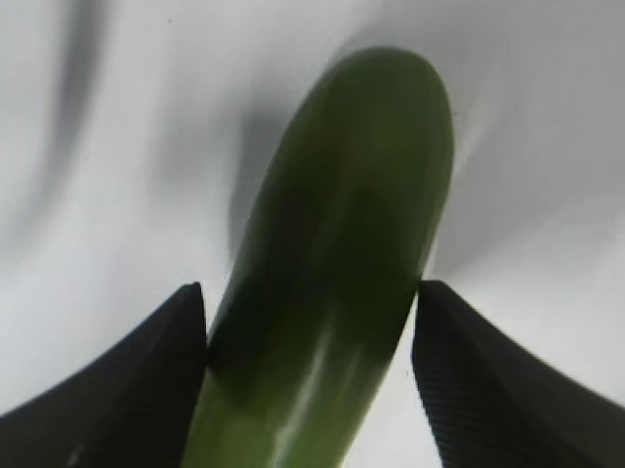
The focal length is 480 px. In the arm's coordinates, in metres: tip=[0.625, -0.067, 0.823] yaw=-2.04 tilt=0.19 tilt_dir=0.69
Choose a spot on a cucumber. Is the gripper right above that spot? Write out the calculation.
Cucumber: at (342, 244)
Going straight down, the gripper lands at: (310, 316)
Error right in the picture ≈ 0.008 m
Error up in the picture ≈ 0.022 m
Picture right, in the arm's axes = (cos(yaw), sin(yaw)) = (cos(-2.04), sin(-2.04)) = (-0.452, -0.892)
Picture up, in the arm's axes = (-sin(yaw), cos(yaw)) = (0.892, -0.452)
Move = error right × picture right + error up × picture up = 0.008 × (-0.452, -0.892) + 0.022 × (0.892, -0.452) = (0.016, -0.017) m
New position = tip + move = (0.625, -0.067) + (0.016, -0.017) = (0.641, -0.084) m
Distance to move = √(0.016² + (-0.017)²) = 0.023 m
Lined up (within 0.02 m)? 0.023 ≥ 0.02, so no
